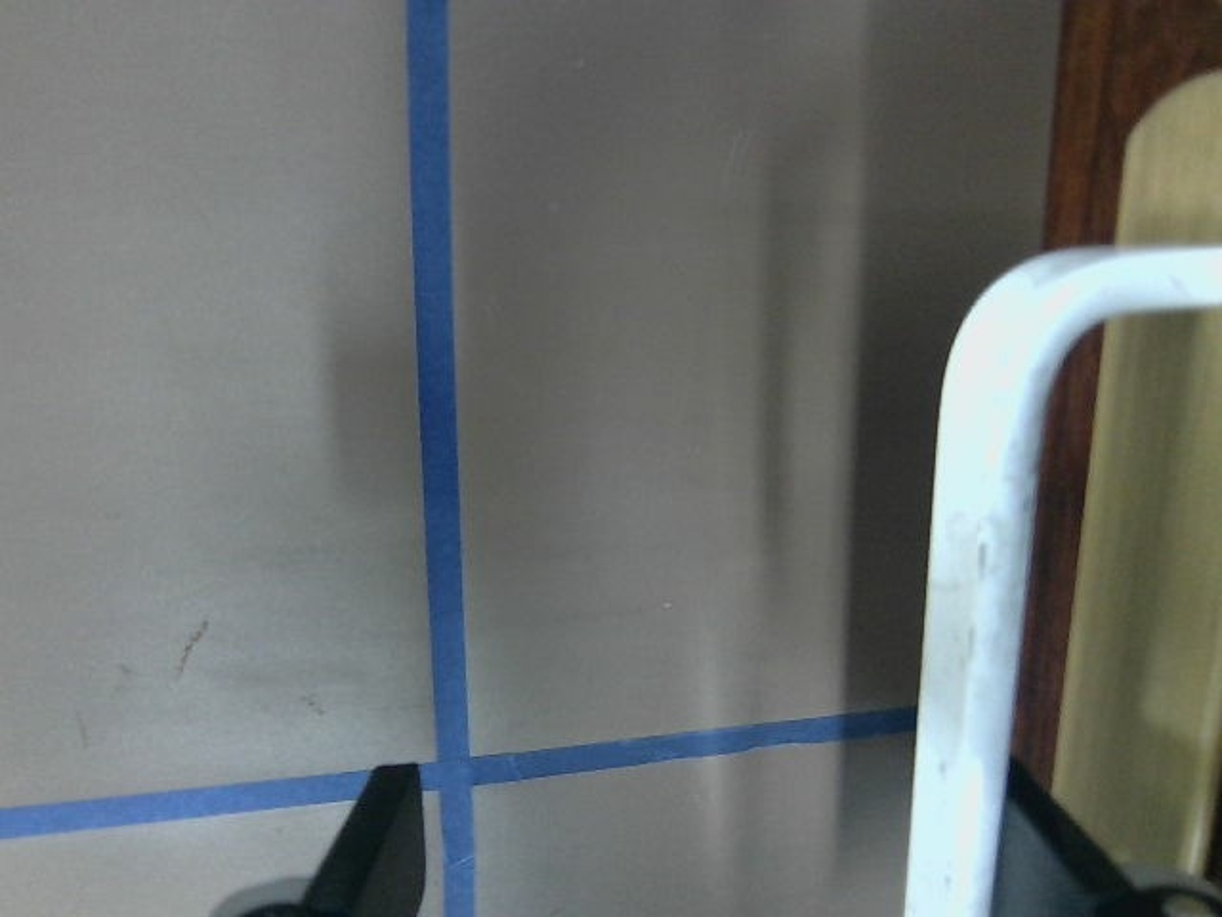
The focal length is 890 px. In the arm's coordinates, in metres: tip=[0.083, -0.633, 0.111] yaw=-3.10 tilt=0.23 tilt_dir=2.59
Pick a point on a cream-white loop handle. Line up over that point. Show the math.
Cream-white loop handle: at (974, 575)
Going straight down, the gripper lands at: (586, 562)
Gap right in the image: about 0.037 m
Gap up in the image: about 0.046 m
Image right, in the arm's axes = (cos(yaw), sin(yaw)) = (cos(-3.10), sin(-3.10)) = (-0.999, -0.042)
Image up, in the arm's axes = (-sin(yaw), cos(yaw)) = (0.042, -0.999)
Move = gap right * image right + gap up * image up = 0.037 * (-0.999, -0.042) + 0.046 * (0.042, -0.999) = (-0.035, -0.048) m
Goal = tip + move = (0.083, -0.633) + (-0.035, -0.048) = (0.048, -0.681) m
Length of the move = sqrt((-0.035)^2 + (-0.048)^2) = 0.059 m
Lined up already (within 0.02 m)? 0.059 >= 0.02, so no
